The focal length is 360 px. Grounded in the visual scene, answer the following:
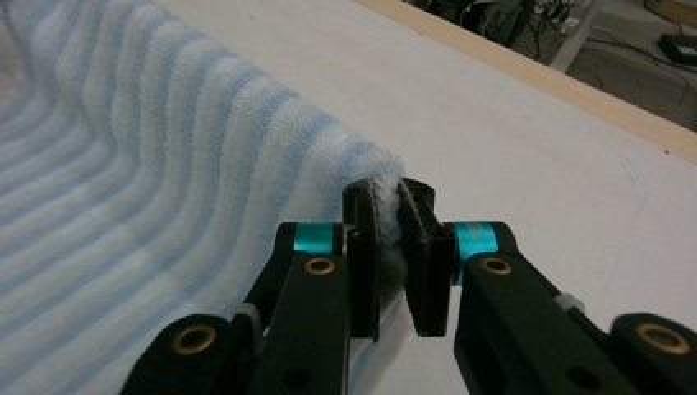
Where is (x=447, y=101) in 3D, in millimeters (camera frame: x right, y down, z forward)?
(71, -68, 253)

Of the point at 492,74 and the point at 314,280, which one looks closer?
the point at 314,280

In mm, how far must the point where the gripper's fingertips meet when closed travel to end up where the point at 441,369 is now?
77

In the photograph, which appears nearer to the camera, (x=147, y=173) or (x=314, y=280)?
(x=314, y=280)

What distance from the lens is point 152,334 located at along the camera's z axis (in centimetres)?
14.1

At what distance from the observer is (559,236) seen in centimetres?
18.8

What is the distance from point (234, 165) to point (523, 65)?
26.9 centimetres

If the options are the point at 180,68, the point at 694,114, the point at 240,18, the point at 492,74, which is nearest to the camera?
the point at 180,68

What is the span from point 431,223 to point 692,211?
216mm

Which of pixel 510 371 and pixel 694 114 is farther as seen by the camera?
pixel 694 114

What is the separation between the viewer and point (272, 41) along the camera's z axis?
28.8cm

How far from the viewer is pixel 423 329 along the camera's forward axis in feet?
0.268

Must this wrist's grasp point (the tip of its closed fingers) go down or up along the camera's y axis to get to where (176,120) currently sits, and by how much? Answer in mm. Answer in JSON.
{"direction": "up", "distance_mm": 41}

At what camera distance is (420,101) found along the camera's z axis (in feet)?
0.824

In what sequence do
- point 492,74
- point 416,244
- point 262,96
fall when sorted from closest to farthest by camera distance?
point 416,244, point 262,96, point 492,74

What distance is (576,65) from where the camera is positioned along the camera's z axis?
1.477m

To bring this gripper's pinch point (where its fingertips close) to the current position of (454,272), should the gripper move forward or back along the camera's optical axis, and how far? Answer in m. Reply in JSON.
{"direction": "back", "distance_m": 0.033}

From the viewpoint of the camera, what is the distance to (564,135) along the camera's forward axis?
23.8cm

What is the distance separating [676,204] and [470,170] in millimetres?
119

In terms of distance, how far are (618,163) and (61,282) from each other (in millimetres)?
311

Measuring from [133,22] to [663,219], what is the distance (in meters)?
0.295

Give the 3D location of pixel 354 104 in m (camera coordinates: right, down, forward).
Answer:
(0.004, -0.063, 0.245)

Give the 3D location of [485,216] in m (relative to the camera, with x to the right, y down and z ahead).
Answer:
(0.075, 0.011, 0.194)

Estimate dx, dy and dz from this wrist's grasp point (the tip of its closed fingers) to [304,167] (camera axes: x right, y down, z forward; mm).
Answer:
(-23, -16, 6)

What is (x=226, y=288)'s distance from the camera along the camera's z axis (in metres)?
0.145

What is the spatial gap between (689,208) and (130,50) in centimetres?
31.3

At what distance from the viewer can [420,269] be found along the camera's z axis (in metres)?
0.081
